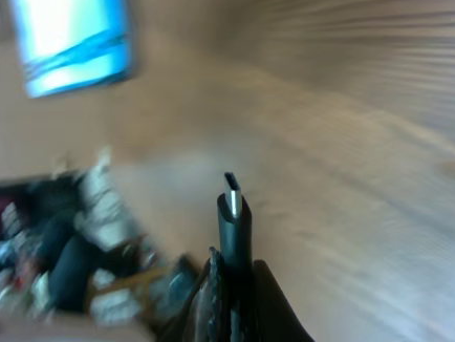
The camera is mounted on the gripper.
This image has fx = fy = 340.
Q: sideways move needed to align with the charger at <236, 231>?
A: Left 0.1 inches
Q: how far is the charger at <236, 231> off the gripper line vertically in the hand cam
A: Up 0.7 inches
